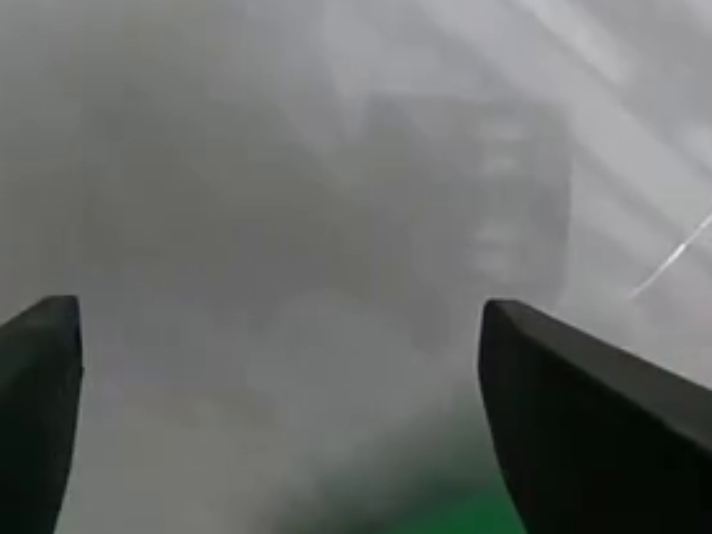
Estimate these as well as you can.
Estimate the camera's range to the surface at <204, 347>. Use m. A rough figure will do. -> approx. 0.13 metres
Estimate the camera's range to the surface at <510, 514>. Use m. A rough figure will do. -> approx. 0.14 metres
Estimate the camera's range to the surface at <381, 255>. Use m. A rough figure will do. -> approx. 0.13 metres
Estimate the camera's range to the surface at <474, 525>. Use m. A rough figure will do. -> approx. 0.14 metres
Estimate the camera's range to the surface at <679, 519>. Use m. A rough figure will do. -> approx. 0.08 metres
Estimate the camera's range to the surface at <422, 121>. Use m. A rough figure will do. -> approx. 0.13 metres
